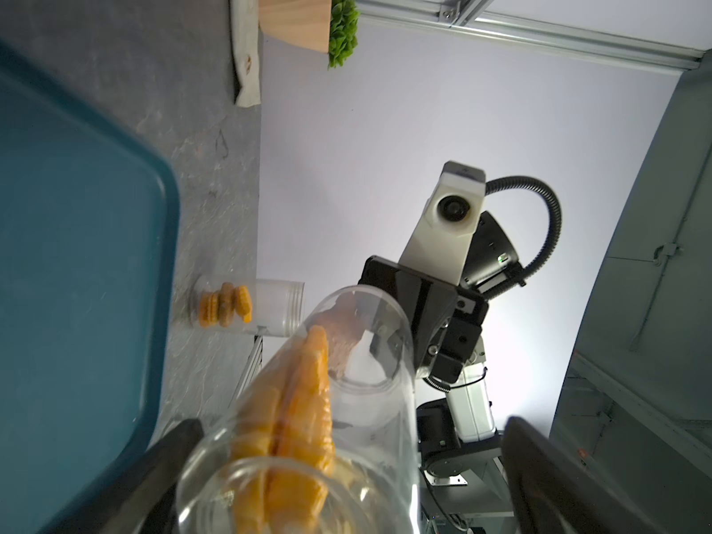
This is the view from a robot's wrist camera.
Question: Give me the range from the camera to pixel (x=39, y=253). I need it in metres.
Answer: Approx. 0.136m.

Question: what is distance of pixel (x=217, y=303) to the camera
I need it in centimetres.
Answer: Approx. 33.4cm.

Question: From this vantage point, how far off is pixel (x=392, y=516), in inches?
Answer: Approx. 2.8in.

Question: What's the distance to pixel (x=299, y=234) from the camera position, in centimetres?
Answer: Approx. 71.8cm.

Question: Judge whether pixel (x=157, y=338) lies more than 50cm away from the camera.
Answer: No.

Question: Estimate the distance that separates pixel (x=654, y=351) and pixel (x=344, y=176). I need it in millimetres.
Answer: Approx. 2720mm.

